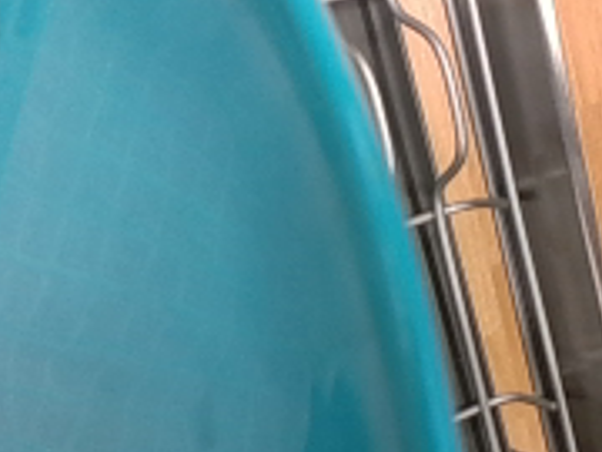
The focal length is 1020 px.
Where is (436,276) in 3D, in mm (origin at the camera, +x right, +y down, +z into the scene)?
(57, 21, 426)

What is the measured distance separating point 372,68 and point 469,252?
9.1 centimetres

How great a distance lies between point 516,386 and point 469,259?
63 mm

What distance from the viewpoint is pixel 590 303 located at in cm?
36.1

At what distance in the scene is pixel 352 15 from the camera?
0.403m

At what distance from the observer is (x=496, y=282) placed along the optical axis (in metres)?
0.444

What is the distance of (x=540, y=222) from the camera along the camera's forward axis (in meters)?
0.373

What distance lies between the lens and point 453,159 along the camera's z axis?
421mm

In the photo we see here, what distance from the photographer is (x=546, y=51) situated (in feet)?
1.125

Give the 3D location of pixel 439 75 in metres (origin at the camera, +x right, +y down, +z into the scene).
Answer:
(0.057, -0.062, 0.418)

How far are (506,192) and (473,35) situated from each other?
59 millimetres

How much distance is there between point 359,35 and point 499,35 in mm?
64

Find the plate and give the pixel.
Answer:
[102, 313]

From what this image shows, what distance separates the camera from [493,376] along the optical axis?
1.452 ft

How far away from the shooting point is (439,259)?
42.5cm
